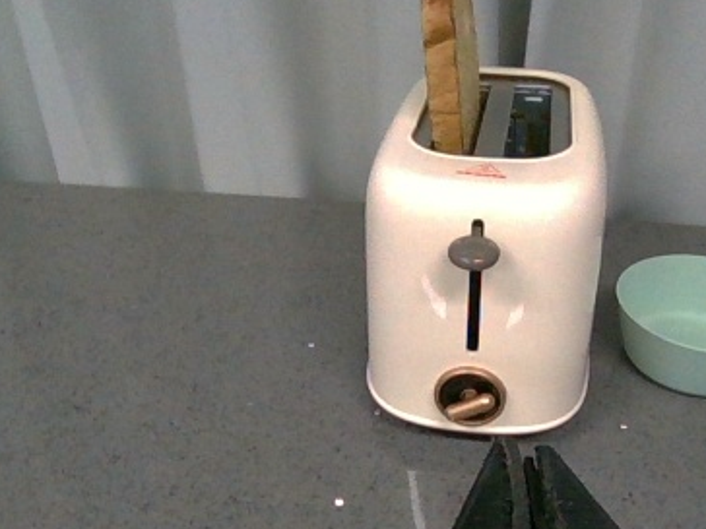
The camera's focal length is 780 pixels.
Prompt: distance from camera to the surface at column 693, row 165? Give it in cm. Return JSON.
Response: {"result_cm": 66.1}

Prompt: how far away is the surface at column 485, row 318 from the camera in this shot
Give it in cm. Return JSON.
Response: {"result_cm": 39.0}

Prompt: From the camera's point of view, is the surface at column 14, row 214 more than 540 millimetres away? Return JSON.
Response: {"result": true}

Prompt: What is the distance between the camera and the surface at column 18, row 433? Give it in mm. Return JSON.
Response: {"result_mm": 484}

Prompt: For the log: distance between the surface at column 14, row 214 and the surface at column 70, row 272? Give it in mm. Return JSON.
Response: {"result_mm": 154}

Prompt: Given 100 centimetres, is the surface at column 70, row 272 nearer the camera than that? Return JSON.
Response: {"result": true}

